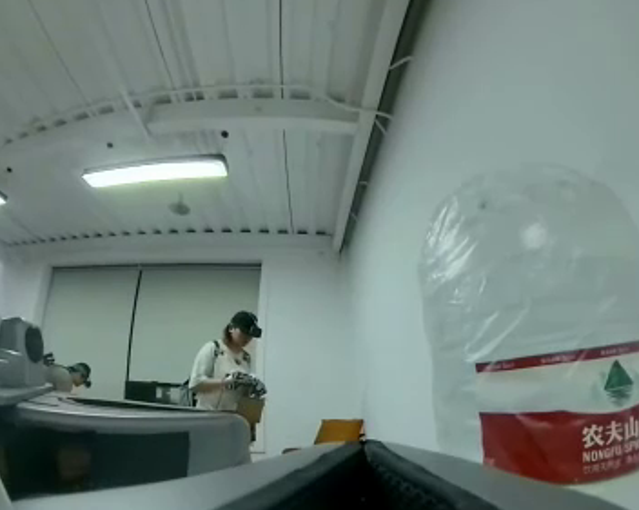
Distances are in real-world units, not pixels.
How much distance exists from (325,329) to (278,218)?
1.37 meters

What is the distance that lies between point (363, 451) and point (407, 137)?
1505mm

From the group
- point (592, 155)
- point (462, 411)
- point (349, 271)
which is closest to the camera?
point (462, 411)

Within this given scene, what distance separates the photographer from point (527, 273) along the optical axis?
0.18 m

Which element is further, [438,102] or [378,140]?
[378,140]

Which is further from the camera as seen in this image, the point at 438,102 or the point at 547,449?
the point at 438,102

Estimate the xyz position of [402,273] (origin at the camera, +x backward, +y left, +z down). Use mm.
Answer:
(-1341, -416, 86)

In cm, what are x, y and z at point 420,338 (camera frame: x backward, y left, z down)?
(-104.2, -41.5, 34.3)

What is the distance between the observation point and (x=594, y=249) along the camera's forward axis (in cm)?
15.0

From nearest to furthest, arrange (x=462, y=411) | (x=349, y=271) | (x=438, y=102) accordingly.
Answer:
(x=462, y=411) < (x=438, y=102) < (x=349, y=271)

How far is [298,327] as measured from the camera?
2989mm

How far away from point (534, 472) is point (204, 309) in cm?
356.6

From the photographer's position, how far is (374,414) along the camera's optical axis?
166.6 centimetres

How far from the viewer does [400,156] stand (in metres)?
1.47

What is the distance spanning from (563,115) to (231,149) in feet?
7.47

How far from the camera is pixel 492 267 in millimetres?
201

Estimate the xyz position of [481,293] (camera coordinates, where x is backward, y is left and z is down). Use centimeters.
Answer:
(-20.4, -13.7, 2.9)

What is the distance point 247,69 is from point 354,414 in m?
2.90

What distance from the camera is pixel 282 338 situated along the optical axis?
2933mm

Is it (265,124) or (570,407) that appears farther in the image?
(265,124)

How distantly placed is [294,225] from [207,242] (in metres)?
1.14

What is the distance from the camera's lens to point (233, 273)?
3486 millimetres

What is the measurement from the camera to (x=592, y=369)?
0.385 feet
